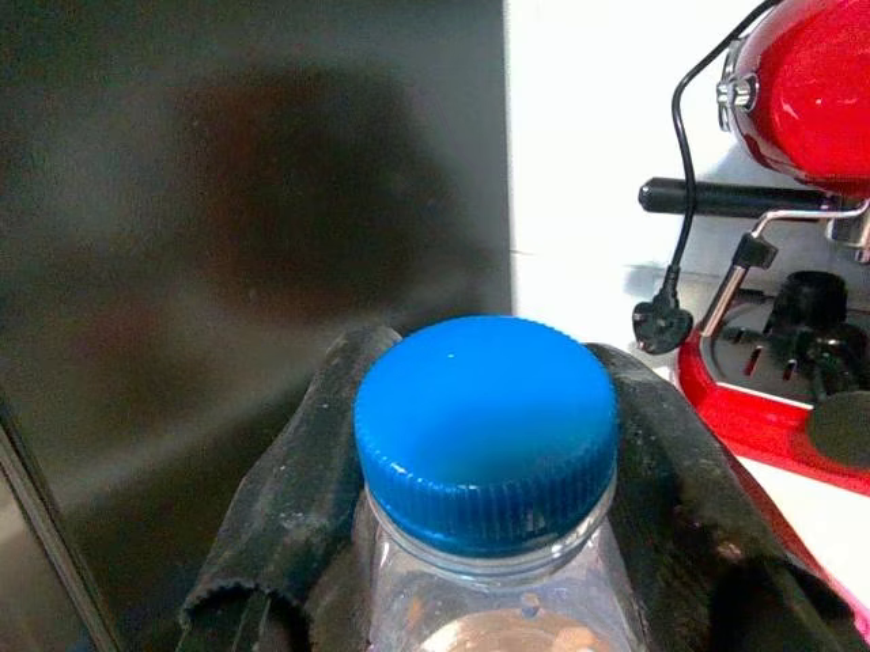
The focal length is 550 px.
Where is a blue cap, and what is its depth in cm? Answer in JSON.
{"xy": [487, 413], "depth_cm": 6.1}
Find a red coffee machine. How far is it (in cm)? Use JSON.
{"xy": [775, 367], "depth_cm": 39.0}
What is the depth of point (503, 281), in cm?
56.7
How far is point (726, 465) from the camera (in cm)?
6.3
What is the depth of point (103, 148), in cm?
25.5
